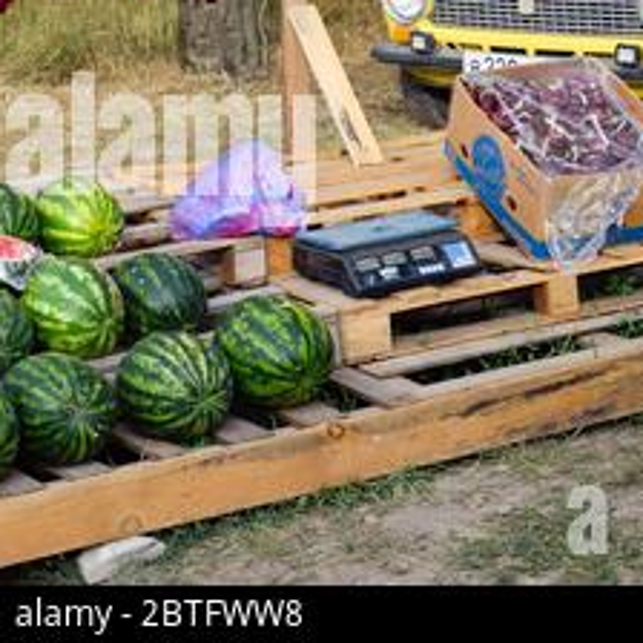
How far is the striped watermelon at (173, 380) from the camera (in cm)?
626.2
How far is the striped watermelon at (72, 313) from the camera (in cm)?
655.9
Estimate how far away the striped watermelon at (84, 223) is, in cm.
717.6
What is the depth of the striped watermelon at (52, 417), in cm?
612.9
